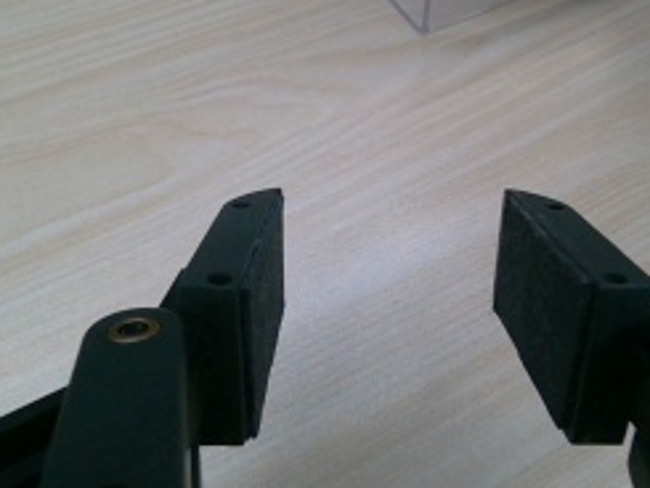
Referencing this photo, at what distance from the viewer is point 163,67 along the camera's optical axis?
0.212 m

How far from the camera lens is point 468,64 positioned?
0.685 ft

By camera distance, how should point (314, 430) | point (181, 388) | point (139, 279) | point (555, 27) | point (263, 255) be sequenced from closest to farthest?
point (181, 388) < point (263, 255) < point (314, 430) < point (139, 279) < point (555, 27)

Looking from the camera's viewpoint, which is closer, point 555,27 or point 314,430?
point 314,430

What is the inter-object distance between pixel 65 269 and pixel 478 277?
11.9cm

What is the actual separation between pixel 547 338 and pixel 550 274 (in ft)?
0.033

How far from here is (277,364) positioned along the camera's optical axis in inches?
6.00

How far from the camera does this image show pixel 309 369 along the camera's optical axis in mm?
151

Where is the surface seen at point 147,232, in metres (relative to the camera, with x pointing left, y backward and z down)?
(0.053, -0.175, -0.004)

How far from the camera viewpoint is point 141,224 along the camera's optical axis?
0.177 meters

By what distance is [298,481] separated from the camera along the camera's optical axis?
137 mm

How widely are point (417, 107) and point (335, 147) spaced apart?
34mm

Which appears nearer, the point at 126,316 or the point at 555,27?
the point at 126,316

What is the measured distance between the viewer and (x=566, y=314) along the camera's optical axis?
0.271 feet

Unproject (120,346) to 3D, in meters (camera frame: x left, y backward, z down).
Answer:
(0.025, -0.072, 0.013)

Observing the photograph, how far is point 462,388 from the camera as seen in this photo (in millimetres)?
147

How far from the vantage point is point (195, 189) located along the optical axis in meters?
0.183

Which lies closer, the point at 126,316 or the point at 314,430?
the point at 126,316

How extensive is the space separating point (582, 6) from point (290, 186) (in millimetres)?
144

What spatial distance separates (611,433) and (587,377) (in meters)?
0.011

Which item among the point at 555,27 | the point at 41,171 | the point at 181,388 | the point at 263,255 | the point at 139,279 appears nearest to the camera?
the point at 181,388

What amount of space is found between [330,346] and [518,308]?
0.064 meters

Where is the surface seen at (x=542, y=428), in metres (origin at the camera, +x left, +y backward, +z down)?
(-0.054, -0.141, 0.046)
